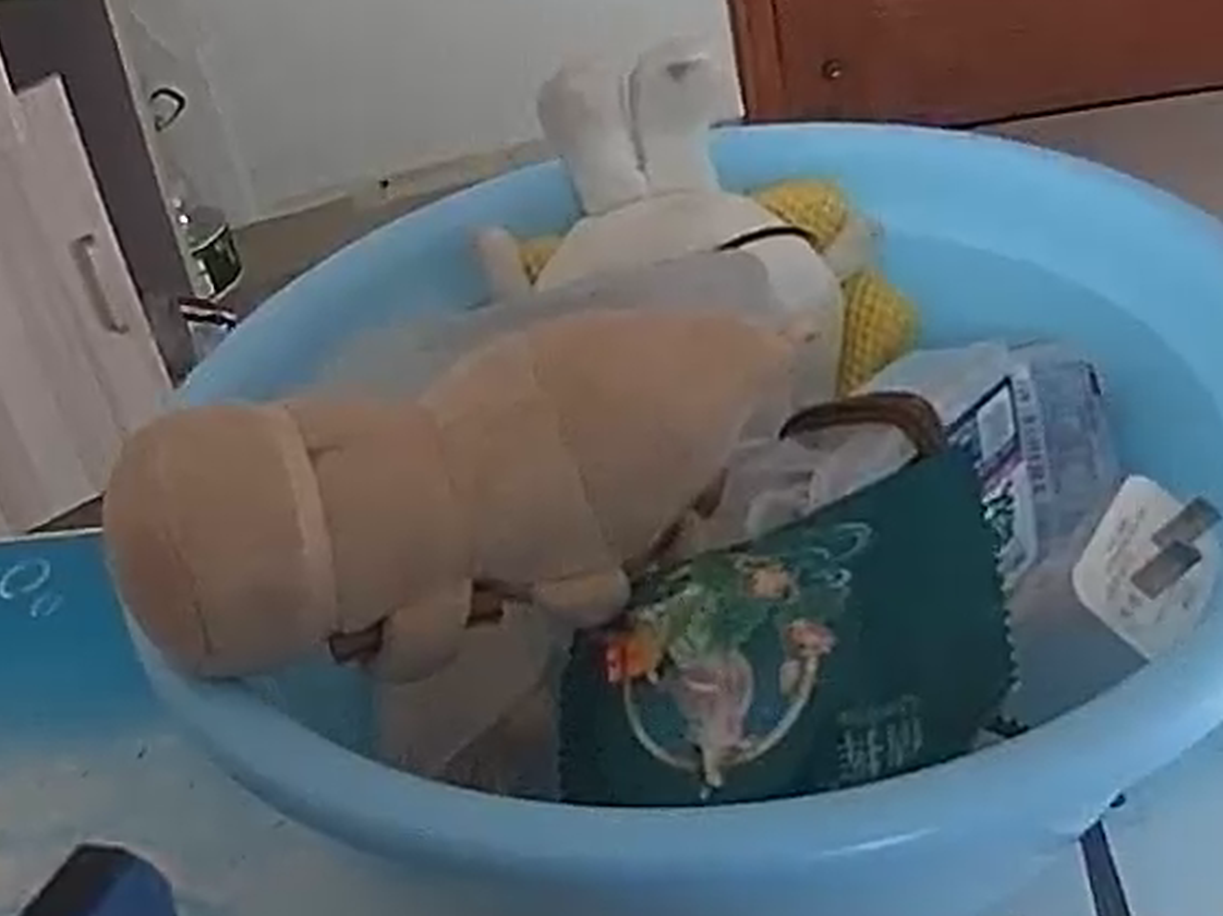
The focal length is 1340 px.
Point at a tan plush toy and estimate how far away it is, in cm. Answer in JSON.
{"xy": [269, 533], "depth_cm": 19.6}
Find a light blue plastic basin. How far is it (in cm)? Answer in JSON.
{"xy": [1213, 356], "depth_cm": 28.6}
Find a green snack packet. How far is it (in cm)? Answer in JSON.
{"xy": [827, 651], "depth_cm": 20.7}
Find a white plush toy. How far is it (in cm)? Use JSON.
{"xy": [633, 138], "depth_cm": 34.5}
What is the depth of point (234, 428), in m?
0.20
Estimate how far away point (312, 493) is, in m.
0.20
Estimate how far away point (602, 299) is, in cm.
29.5
